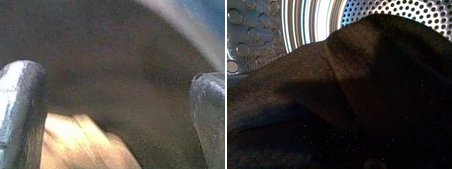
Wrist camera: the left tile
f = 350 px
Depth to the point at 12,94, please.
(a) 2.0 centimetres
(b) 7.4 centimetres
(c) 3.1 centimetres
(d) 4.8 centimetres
b
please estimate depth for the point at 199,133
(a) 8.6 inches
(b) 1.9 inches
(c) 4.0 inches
c
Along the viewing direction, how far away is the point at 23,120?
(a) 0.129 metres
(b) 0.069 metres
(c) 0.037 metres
b
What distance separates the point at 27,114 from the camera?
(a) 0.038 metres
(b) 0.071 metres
b
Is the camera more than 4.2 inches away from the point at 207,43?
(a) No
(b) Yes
b
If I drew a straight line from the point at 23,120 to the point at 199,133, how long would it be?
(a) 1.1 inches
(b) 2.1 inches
b
